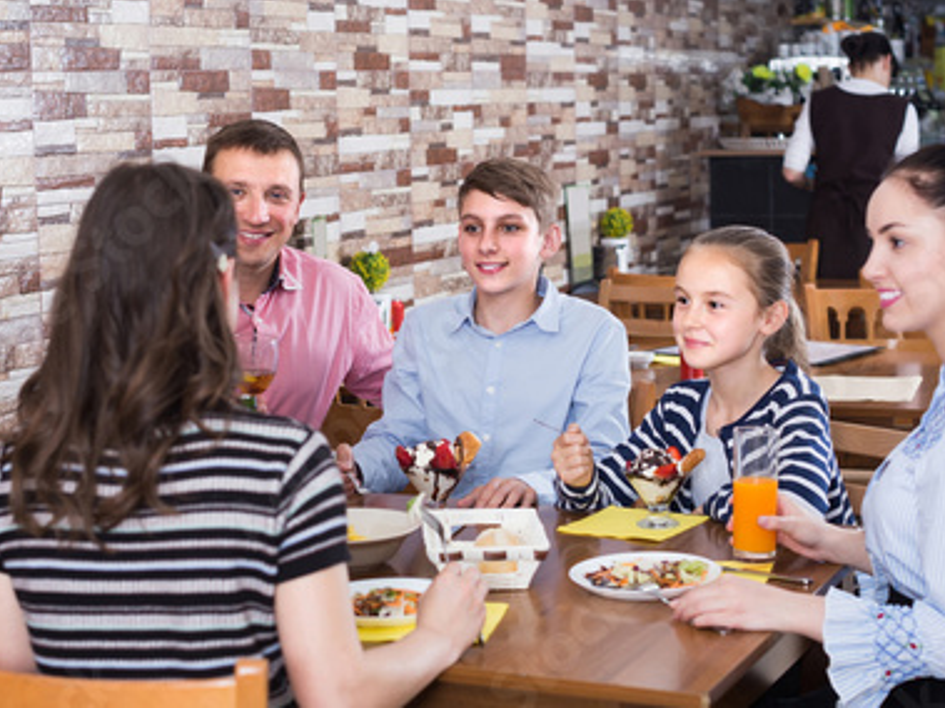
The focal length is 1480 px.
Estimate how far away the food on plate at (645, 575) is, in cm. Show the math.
Edges: (584, 573), (708, 573)
Physical span ≈ 16.0 cm
Span in the image = 708 - 584 = 124 px
Depth = focal length × physical span / span in the image = 1480 × 16.0 / 124 = 191.0 cm
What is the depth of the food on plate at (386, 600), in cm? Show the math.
Edges: (352, 602), (418, 602)
Physical span ≈ 8.0 cm
Span in the image = 418 - 352 = 66 px
Depth = focal length × physical span / span in the image = 1480 × 8.0 / 66 = 179.4 cm
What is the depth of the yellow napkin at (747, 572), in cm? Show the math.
Edges: (716, 561), (772, 564)
Physical span ≈ 7.5 cm
Span in the image = √((772 - 716)² + (564 - 561)²) = 56 px
Depth = focal length × physical span / span in the image = 1480 × 7.5 / 56 = 198.2 cm
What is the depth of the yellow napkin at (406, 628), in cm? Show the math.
Edges: (359, 639), (506, 613)
Physical span ≈ 17.4 cm
Span in the image = √((506 - 359)² + (639 - 613)²) = 149 px
Depth = focal length × physical span / span in the image = 1480 × 17.4 / 149 = 172.8 cm
